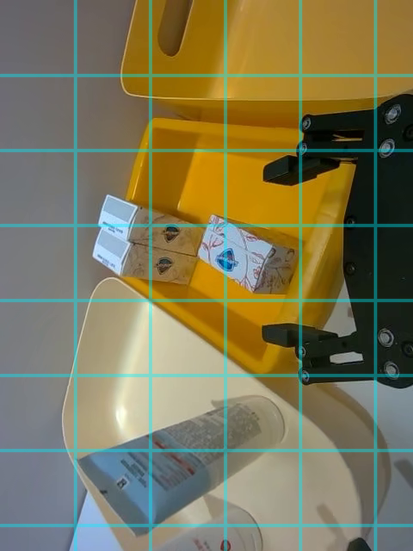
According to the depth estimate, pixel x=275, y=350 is 9.6 inches from the camera.
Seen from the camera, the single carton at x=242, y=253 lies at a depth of 9.0 inches.
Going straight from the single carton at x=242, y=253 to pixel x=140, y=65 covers 9.6 inches.
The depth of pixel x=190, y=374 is 15.8 inches.
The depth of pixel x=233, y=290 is 14.3 inches.
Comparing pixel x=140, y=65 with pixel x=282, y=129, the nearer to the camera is pixel x=282, y=129.
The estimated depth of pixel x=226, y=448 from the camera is 9.8 inches.
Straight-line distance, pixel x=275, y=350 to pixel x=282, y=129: 6.5 inches.
